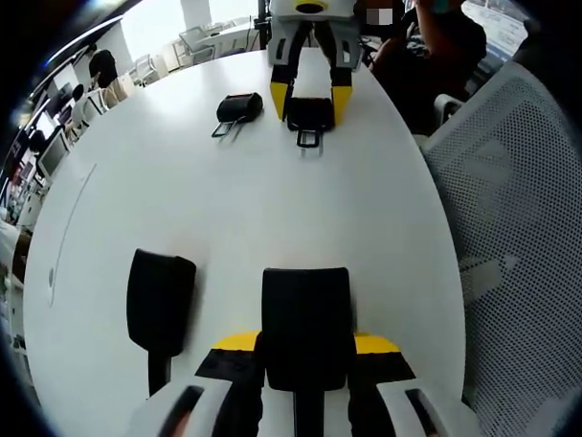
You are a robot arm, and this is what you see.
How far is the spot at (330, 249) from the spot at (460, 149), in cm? 17.9 cm
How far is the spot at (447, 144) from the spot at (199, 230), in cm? 26.5 cm
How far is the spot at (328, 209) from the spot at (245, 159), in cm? 9.8 cm
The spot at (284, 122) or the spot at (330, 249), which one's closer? the spot at (330, 249)
